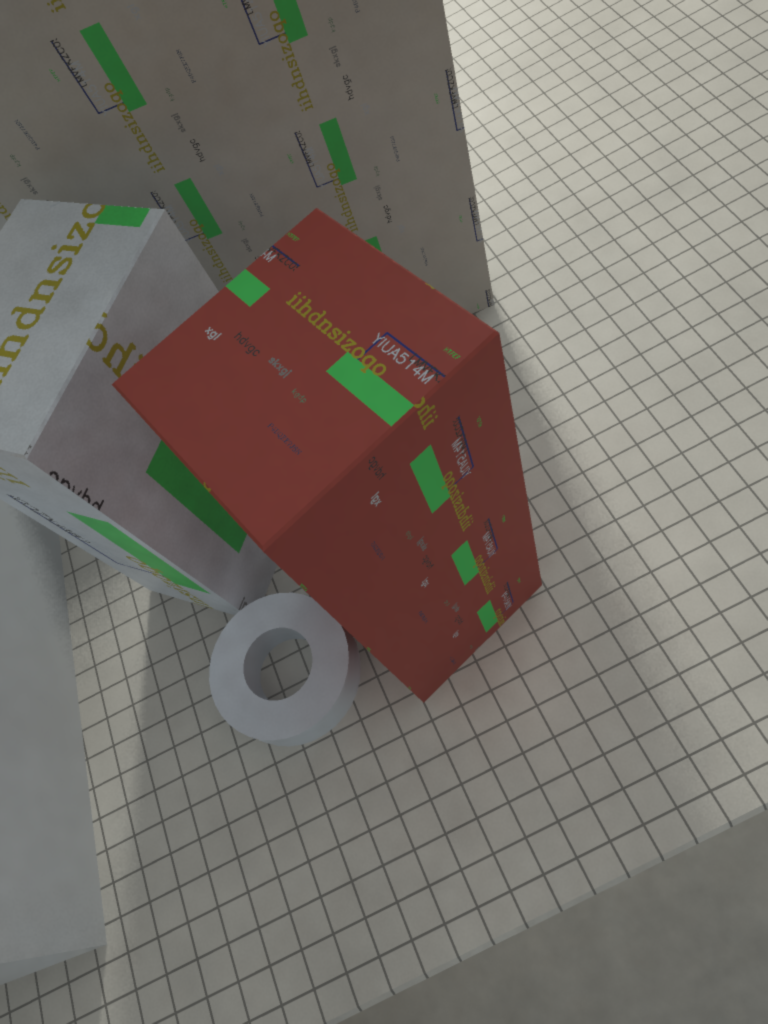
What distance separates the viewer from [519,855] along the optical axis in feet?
0.932

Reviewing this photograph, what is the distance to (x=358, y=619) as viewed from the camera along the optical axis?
0.216 m

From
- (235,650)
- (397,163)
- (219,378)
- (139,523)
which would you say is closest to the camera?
(219,378)

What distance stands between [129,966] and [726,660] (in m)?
0.273

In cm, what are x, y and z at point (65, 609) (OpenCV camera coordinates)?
(-16.4, 5.0, 38.0)

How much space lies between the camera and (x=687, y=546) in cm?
31.7

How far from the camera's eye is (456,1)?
51.3 cm

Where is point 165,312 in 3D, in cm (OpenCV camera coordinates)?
(-7.4, -6.8, 25.0)

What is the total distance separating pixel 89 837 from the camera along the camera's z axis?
1.066 feet

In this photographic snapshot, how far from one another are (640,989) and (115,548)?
2.618 feet

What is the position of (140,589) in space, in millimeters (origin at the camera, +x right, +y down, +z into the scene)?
(-124, 40, 376)

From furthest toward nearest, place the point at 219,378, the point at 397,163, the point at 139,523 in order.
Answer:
1. the point at 397,163
2. the point at 139,523
3. the point at 219,378

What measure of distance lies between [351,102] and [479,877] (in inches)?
11.79

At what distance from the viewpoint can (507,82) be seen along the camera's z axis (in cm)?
46.6

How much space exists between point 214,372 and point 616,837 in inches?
8.87

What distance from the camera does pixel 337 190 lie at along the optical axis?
31.0 cm

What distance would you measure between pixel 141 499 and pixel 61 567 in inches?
6.44

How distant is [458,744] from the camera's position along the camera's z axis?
0.307 m

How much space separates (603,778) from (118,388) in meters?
0.228

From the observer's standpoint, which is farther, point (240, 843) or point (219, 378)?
point (240, 843)

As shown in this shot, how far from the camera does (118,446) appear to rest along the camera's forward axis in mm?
242

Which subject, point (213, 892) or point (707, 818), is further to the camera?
point (213, 892)
